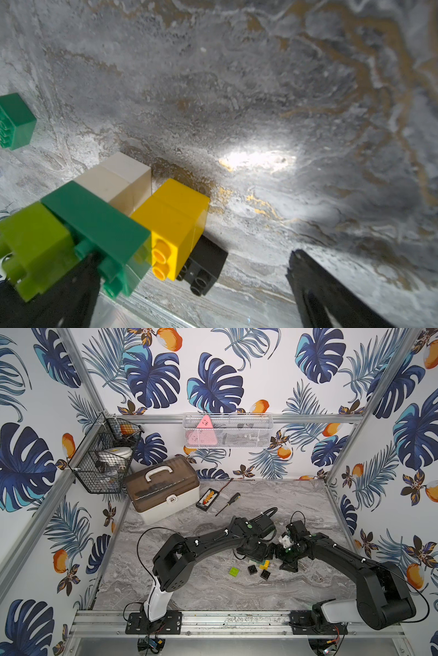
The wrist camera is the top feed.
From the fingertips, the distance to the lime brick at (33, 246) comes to 0.08 meters.
